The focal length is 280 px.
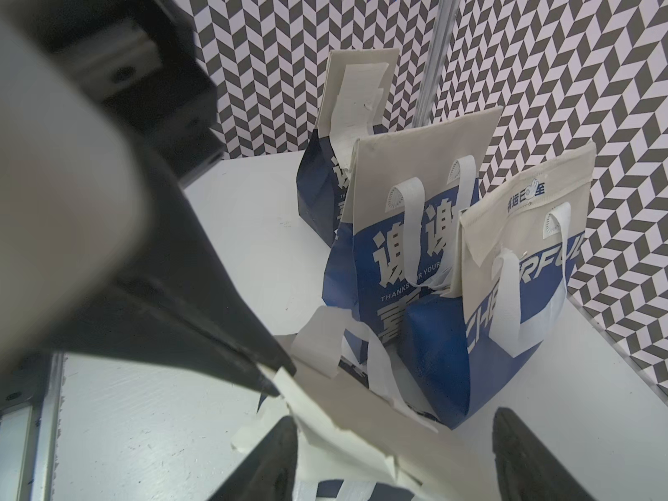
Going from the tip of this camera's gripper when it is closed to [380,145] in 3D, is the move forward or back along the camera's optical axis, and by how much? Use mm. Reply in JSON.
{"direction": "forward", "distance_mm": 121}

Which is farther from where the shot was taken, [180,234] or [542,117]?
[542,117]

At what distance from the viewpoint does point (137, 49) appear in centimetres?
8.2

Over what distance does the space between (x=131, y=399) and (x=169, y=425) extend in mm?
51

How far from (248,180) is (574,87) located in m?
0.575

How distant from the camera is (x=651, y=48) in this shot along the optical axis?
303 mm

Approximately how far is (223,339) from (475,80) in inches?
26.11

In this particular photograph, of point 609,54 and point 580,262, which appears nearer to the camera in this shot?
point 609,54

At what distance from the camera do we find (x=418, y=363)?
31.1 centimetres

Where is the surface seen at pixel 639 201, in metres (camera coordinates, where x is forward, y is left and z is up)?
(0.342, -0.431, 0.066)

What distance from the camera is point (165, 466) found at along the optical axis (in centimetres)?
29.5

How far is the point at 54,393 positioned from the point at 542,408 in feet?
1.912

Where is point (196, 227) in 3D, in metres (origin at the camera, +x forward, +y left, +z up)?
(0.084, 0.037, 0.006)

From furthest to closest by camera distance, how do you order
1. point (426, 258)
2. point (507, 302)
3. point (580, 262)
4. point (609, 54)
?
point (580, 262) → point (609, 54) → point (426, 258) → point (507, 302)

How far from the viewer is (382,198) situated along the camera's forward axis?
9.40 inches

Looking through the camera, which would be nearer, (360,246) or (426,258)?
(360,246)

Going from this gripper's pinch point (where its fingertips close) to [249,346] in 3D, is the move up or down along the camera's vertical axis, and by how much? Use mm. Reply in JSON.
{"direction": "up", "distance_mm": 22}

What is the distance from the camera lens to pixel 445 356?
0.863 ft

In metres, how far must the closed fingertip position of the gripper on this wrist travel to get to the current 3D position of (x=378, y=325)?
0.229

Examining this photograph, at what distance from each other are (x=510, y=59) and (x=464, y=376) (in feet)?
1.722

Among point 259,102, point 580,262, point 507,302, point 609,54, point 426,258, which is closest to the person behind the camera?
point 507,302

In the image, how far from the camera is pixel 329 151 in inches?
14.86

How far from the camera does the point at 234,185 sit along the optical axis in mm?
568

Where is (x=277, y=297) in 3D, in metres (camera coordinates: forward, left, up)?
(0.424, 0.078, -0.065)

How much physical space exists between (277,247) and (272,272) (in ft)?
0.153

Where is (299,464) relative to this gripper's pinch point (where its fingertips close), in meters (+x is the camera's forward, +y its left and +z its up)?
(0.039, 0.033, -0.039)

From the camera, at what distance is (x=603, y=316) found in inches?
15.92
